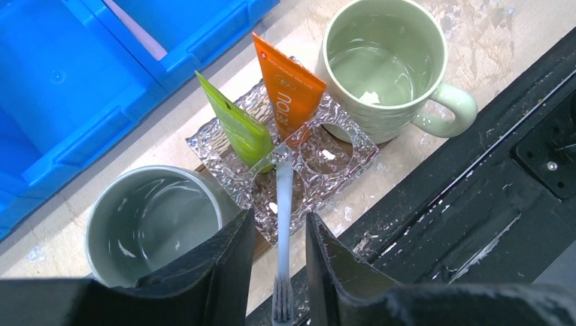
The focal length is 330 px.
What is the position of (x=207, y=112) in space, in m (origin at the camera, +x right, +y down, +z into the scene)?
(-0.085, -0.054, 0.347)

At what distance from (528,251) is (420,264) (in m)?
0.10

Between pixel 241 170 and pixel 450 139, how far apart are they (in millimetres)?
233

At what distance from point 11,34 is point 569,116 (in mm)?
613

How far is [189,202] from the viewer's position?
0.29 m

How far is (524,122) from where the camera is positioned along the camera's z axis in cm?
33.5

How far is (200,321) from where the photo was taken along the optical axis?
0.198 ft

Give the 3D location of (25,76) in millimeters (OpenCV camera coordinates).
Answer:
(-287, -95, 358)

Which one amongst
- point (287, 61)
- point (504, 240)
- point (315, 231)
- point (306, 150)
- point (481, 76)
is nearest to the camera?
point (315, 231)

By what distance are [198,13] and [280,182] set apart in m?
0.25

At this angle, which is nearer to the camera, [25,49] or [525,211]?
[525,211]

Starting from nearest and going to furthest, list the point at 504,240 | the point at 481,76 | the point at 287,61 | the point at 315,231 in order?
the point at 315,231 → the point at 287,61 → the point at 504,240 → the point at 481,76

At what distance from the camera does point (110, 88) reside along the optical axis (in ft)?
1.16

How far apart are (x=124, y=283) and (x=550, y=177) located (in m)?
0.39

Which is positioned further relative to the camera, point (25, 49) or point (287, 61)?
point (25, 49)

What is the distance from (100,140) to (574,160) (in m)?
0.46

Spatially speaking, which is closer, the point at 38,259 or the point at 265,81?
the point at 265,81

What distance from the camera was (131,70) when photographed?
0.912ft

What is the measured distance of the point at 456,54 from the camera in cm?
35.2

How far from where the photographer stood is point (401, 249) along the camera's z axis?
31.3cm

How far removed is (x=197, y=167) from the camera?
13.01 inches

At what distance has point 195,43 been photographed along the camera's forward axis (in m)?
0.30

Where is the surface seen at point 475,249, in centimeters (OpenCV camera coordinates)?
(18.1, 8.3, 30.7)
